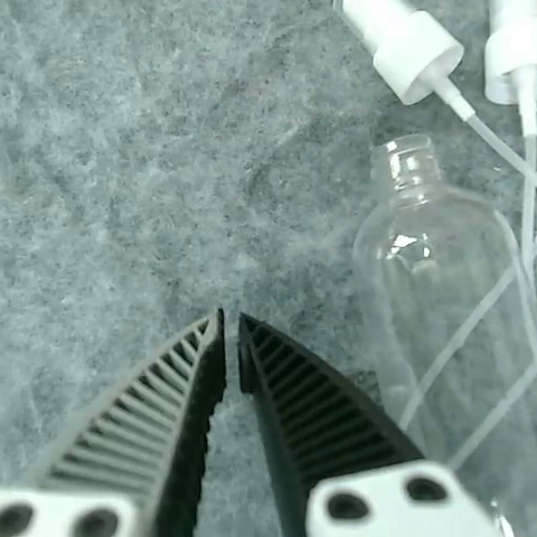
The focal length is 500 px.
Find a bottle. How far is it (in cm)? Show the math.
Position in the image: (433, 251)
Endpoints: (377, 375), (536, 324)
Size in the image = √((536 - 377)² + (375 - 324)²) = 167 px
Actual size ≈ 4.8 cm
Depth = focal length × actual size / size in the image = 500 × 4.8 / 167 = 14.4 cm
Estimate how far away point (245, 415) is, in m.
0.14
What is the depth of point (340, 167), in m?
0.16
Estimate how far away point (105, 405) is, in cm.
9.6
